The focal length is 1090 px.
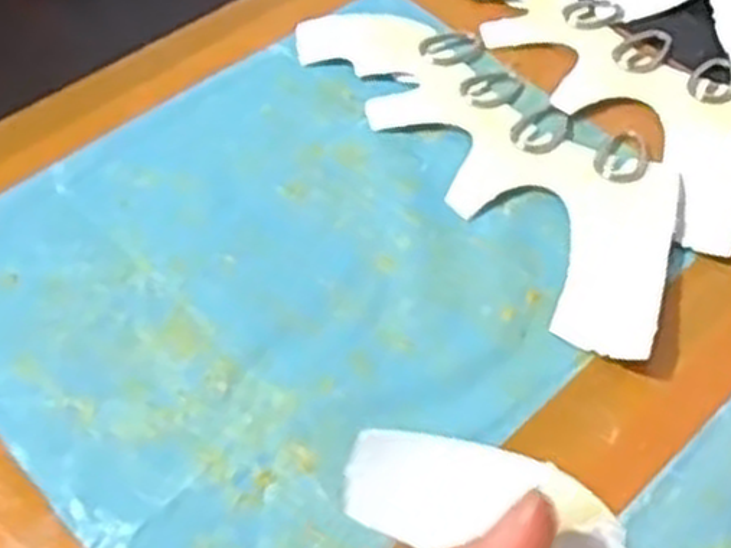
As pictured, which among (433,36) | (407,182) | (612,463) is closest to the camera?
(612,463)

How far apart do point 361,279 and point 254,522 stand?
100 millimetres

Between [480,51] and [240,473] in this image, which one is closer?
[240,473]

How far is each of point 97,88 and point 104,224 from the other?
81 mm

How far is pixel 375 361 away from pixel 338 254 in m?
0.05

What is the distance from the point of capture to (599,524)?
0.777 feet

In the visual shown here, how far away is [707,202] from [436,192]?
106 mm

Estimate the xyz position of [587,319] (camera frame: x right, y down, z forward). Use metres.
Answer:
(0.077, 0.016, 0.378)

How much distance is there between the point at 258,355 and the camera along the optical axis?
0.40 m

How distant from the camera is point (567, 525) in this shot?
236 mm

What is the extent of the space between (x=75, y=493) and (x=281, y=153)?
0.513 ft

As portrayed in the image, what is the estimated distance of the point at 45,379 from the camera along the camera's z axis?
0.40m

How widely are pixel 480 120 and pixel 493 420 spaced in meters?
0.14

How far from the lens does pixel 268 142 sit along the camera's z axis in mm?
462

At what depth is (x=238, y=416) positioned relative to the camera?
0.38 metres

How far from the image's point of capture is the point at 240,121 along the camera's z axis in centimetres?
47.0

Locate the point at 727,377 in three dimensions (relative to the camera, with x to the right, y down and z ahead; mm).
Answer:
(123, 35, 366)

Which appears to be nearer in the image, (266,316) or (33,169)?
(266,316)

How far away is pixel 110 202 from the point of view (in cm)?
44.8

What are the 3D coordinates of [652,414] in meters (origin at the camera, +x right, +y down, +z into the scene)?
(0.095, 0.046, 0.362)

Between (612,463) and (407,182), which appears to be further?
(407,182)

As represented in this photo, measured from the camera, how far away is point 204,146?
460mm

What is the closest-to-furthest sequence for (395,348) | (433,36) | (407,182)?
1. (395,348)
2. (407,182)
3. (433,36)
